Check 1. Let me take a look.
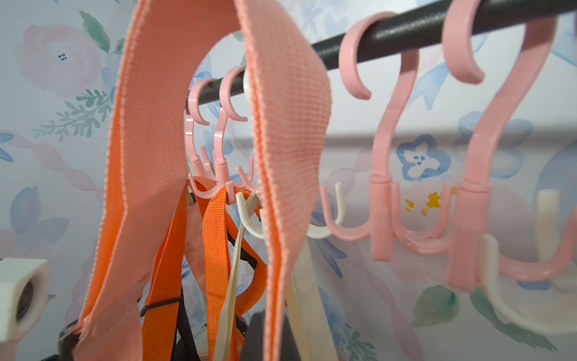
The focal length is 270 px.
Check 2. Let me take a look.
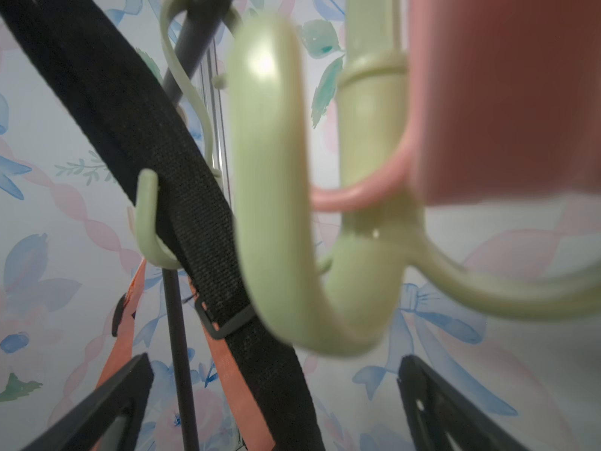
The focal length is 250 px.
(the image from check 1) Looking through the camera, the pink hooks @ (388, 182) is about 150 millimeters away.
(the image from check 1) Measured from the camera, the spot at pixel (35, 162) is 525 millimeters away.
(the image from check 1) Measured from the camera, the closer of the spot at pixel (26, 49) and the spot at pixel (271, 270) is the spot at pixel (271, 270).
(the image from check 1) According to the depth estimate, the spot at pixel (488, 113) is 118 millimeters from the camera.
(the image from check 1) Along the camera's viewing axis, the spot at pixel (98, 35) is 593 millimeters out.
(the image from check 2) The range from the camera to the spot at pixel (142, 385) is 83 millimeters.
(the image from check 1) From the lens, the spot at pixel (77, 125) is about 576 millimeters away.
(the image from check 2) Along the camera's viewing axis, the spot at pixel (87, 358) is 410 millimeters out.
